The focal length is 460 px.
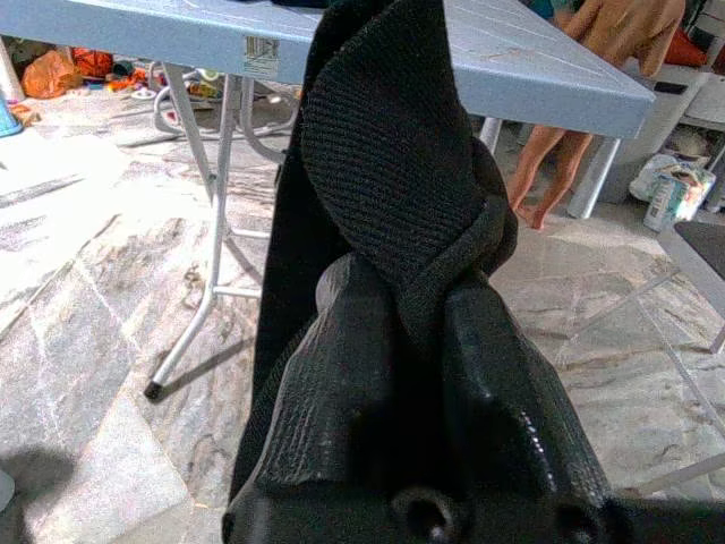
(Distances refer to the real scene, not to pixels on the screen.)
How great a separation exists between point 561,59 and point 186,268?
102.1 cm

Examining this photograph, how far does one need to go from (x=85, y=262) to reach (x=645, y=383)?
4.684ft

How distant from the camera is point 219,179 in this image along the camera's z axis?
35.24 inches

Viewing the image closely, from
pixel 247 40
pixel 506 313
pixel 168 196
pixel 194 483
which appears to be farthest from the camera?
pixel 168 196

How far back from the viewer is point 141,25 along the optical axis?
0.388 m

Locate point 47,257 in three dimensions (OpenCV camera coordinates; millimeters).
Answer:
(-804, -24, 1169)

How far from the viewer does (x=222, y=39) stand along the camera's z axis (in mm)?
386

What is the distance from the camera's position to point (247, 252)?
1.296m

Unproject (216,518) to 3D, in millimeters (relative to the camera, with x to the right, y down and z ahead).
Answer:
(-240, 414, 757)

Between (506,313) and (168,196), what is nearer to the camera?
(506,313)

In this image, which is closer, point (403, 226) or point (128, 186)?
point (403, 226)

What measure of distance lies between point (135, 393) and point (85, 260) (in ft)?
1.527

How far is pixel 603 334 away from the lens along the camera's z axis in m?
1.224

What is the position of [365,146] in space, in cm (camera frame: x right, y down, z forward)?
(0.0, -2.0, 7.8)

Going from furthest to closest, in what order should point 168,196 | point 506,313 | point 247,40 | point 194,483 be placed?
point 168,196 → point 194,483 → point 247,40 → point 506,313

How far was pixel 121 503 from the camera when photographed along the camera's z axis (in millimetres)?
759

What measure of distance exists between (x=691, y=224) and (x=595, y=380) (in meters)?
0.410

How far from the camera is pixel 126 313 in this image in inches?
41.89

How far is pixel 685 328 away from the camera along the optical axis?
4.261 ft

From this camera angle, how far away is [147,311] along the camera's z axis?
3.540 ft

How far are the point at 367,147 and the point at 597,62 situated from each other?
537mm

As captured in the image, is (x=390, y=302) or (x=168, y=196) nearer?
(x=390, y=302)

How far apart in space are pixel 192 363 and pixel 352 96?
39.36 inches
